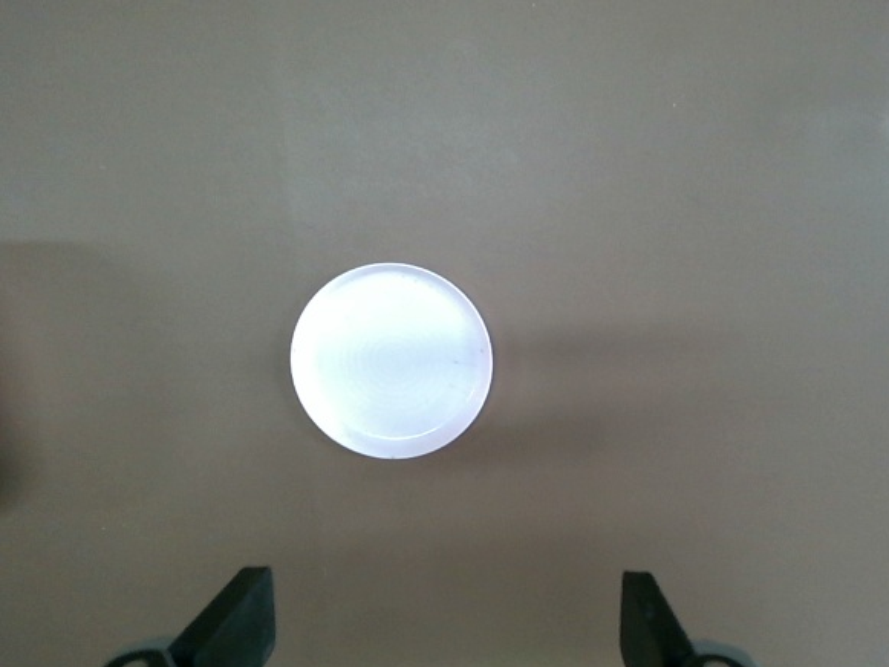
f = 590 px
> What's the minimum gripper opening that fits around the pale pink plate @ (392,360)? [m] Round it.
It measures about 0.19 m.
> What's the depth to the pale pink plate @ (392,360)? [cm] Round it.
The camera is 56 cm from the pale pink plate @ (392,360).
